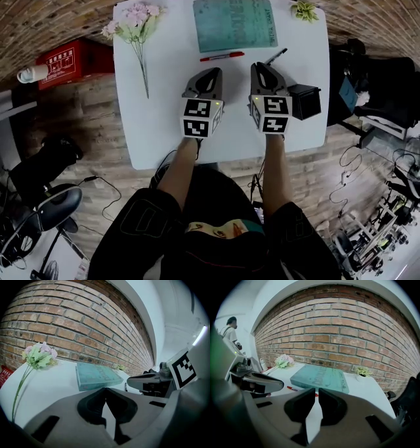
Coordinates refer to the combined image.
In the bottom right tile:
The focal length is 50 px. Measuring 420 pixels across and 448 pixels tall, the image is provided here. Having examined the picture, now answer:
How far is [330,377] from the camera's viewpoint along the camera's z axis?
0.732 feet

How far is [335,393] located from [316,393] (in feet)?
0.424

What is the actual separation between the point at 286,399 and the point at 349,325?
15.75 inches

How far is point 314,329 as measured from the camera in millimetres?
299

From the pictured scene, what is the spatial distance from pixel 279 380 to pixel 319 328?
352mm

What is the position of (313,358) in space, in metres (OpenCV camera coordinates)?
(-0.027, -0.044, 0.382)

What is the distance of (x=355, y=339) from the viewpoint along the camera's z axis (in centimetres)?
24.5

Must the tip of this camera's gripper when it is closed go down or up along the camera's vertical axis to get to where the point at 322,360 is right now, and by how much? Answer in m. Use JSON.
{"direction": "up", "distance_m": 0.078}

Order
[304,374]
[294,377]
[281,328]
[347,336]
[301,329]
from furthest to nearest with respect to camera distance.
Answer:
[281,328], [301,329], [347,336], [304,374], [294,377]

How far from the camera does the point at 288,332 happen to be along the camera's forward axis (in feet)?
1.211

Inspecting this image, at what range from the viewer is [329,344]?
1.012 feet

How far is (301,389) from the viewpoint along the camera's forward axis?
19.4 cm

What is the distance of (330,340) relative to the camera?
0.297 meters

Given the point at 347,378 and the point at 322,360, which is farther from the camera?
the point at 322,360

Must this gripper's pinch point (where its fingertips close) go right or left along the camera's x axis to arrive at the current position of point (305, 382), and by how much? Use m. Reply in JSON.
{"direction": "left", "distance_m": 0.039}

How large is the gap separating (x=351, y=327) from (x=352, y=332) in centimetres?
3.2

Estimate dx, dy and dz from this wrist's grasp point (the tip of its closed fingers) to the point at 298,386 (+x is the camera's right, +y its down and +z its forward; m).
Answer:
(-0.078, 0.049, 0.097)

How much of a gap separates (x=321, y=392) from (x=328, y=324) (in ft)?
1.171

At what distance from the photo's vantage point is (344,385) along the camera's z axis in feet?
0.585

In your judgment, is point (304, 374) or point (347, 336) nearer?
point (304, 374)

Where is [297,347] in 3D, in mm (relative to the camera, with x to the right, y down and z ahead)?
(-162, -136, 392)

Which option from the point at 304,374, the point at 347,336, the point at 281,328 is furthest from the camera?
the point at 281,328

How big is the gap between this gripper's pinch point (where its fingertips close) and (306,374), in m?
0.144

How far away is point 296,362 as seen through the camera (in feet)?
1.475

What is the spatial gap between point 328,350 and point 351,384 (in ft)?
0.816

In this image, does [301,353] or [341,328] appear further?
[301,353]

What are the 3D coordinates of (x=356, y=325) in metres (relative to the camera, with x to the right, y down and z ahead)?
(0.244, -0.232, 0.208)
